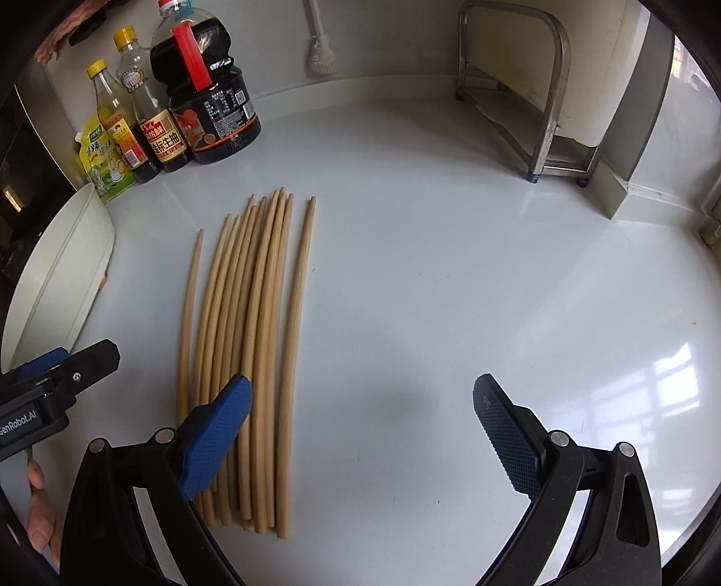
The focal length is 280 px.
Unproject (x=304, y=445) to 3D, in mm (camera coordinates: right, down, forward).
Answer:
(-31, 74, 133)

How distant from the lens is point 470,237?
0.183 m

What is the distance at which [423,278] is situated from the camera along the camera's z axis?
0.564 ft

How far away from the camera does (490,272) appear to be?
169mm

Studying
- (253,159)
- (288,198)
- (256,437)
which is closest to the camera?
(256,437)

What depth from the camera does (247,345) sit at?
153mm

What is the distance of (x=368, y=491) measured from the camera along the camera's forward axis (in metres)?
0.119

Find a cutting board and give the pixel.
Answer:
(541, 90)

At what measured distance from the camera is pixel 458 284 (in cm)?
16.7

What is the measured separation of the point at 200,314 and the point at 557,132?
1.054 feet

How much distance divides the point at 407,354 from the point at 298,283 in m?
0.082

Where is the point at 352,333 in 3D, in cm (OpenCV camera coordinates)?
(-0.6, 1.5, 16.0)

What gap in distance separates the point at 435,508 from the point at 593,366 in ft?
0.429

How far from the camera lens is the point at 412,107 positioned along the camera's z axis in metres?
0.295

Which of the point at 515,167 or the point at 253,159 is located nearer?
the point at 515,167

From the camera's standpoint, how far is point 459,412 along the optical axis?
5.23 inches

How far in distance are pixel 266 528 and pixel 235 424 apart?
7.5 cm

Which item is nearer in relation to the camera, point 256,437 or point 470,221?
point 256,437
